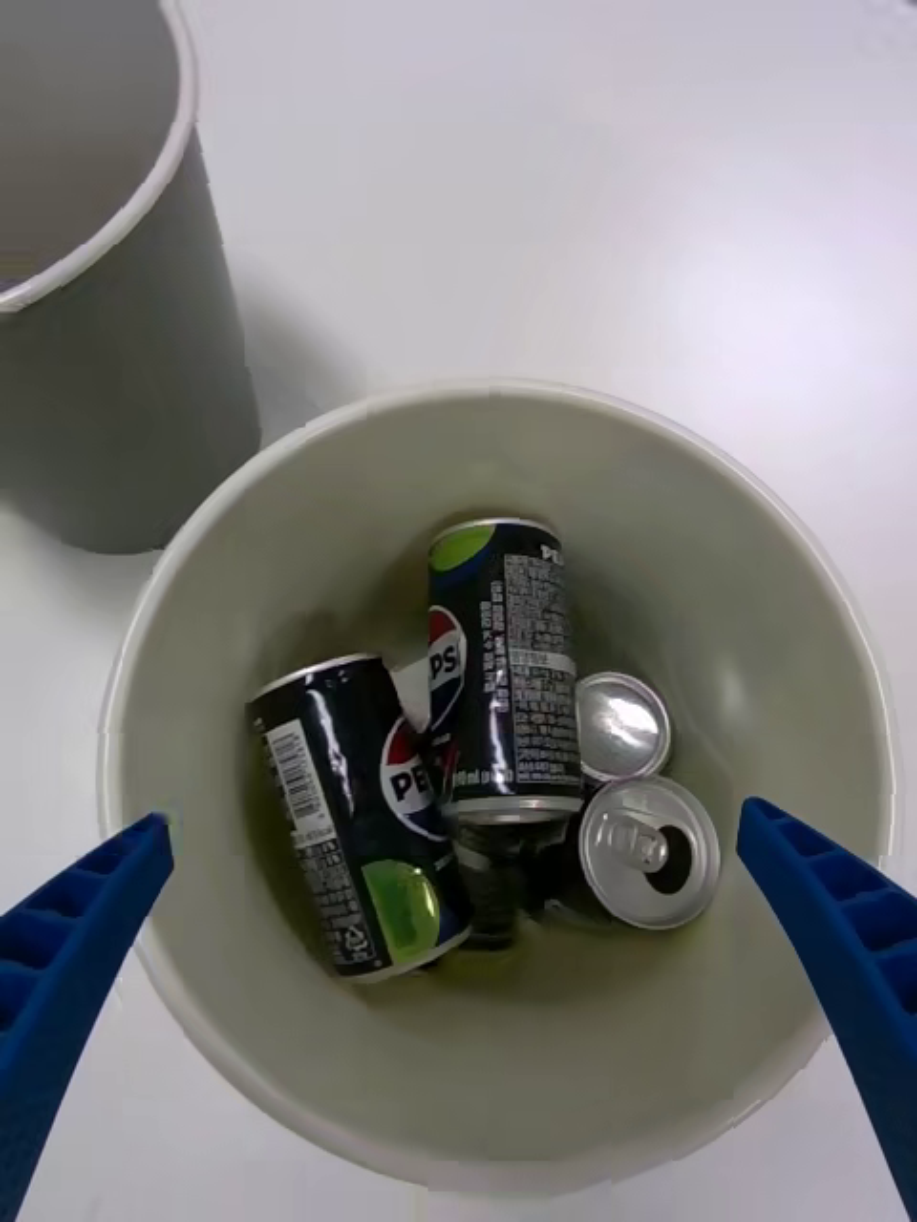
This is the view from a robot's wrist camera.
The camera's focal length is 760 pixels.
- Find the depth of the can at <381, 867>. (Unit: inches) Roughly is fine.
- The depth is 10 inches.
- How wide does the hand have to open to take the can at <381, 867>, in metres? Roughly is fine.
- The can at <381, 867>: about 0.05 metres.
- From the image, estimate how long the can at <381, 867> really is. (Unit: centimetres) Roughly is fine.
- Estimated 10 centimetres.
